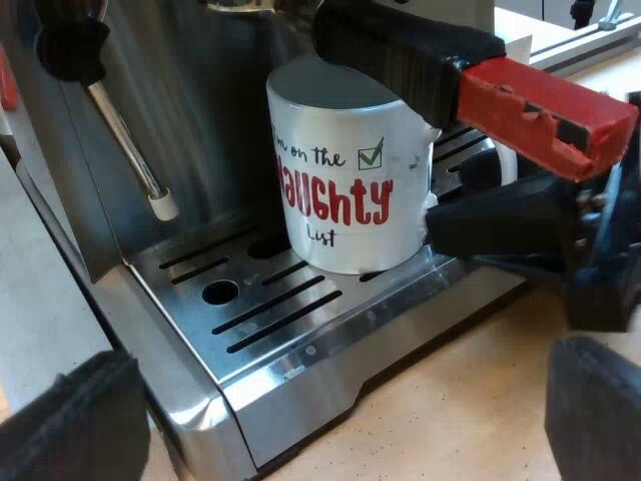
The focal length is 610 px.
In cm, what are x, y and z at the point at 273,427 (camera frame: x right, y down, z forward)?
(-2.5, 7.9, 28.2)

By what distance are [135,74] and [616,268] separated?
9.19 inches

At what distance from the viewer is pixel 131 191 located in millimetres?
331

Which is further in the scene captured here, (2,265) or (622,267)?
(2,265)

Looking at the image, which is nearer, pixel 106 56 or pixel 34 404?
pixel 34 404

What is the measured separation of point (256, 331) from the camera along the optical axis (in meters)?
0.30

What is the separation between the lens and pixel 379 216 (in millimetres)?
307

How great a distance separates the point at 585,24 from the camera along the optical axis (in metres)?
1.11

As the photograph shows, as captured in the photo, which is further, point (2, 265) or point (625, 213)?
point (2, 265)

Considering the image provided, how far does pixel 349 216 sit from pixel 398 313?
5.5 cm

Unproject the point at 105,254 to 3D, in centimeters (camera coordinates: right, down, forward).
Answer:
(-12.4, -0.1, 34.0)

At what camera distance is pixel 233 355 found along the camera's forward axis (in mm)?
286

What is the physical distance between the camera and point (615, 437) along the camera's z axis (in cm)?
9.2

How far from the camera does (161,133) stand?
12.69 inches

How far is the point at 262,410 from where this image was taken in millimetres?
274

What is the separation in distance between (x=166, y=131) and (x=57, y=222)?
116 millimetres

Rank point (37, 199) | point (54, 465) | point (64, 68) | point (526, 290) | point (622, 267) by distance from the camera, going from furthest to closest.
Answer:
point (37, 199)
point (526, 290)
point (64, 68)
point (622, 267)
point (54, 465)

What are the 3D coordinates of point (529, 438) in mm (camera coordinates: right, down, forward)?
(99, 90, 302)

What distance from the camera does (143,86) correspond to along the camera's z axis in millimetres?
306

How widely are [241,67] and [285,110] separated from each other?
7.1 centimetres

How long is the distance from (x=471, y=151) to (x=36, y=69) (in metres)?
0.27

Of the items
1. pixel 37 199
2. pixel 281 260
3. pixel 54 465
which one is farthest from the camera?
pixel 37 199

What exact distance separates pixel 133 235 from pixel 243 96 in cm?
10.0
